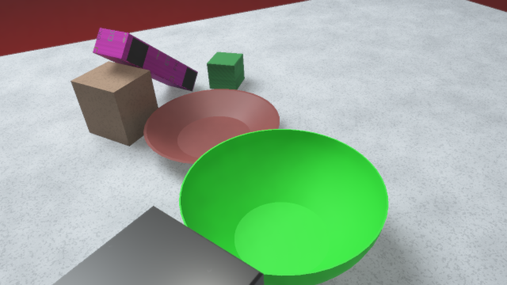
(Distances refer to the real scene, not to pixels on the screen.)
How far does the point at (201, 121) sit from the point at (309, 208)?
18 cm
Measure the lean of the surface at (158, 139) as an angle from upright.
54°
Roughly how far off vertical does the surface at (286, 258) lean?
90°
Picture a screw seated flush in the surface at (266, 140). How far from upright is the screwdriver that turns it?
76°
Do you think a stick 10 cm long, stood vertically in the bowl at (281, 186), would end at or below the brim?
No
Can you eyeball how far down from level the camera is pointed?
36°
